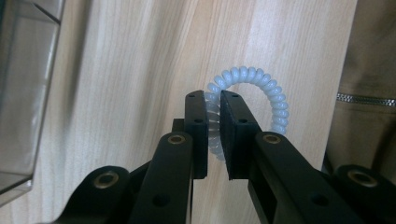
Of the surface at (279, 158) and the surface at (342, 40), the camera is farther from the surface at (342, 40).
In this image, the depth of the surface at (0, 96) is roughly 15.8 centimetres.
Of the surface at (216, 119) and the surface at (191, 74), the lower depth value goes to the surface at (216, 119).
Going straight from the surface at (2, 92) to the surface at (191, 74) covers 14.9 centimetres.
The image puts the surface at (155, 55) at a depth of 16.1 centimetres.
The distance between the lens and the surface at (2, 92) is 15.8 centimetres.
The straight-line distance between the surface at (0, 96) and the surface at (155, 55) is 12.5 centimetres.
